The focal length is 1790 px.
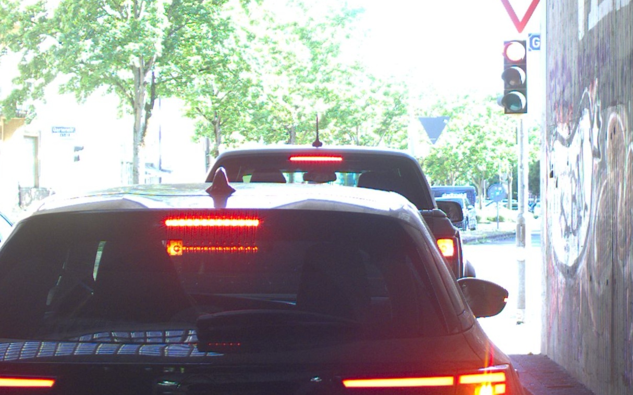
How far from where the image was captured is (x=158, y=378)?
4.33m

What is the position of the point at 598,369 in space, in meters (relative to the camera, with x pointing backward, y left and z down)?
(-13.13, -2.09, 1.26)

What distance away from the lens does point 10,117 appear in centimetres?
6229

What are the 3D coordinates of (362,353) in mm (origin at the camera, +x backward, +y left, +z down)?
(-4331, -111, 378)

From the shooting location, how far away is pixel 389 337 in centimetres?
452

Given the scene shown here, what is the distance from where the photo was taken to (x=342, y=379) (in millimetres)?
4202

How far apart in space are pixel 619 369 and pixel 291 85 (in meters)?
55.6

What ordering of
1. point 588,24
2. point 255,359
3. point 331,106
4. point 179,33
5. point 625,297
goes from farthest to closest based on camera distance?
point 331,106
point 179,33
point 588,24
point 625,297
point 255,359

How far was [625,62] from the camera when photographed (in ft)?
39.0

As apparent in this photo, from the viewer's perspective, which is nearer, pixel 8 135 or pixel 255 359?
pixel 255 359

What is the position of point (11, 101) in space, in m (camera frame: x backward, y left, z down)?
(-64.35, 10.88, -3.43)

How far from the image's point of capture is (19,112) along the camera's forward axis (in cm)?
6227

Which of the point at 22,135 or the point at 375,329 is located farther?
the point at 22,135

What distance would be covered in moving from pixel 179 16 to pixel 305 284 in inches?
1986

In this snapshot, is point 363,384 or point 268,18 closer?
point 363,384

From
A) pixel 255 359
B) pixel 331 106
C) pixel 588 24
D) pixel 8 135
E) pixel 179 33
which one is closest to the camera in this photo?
pixel 255 359

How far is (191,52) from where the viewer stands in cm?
5683

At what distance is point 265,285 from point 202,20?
5540cm

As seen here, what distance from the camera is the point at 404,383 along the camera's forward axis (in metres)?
4.40

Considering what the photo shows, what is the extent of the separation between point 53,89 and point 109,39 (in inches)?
151

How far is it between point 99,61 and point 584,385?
4649cm

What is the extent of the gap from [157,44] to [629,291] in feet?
140

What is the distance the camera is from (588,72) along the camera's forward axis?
13.8 meters
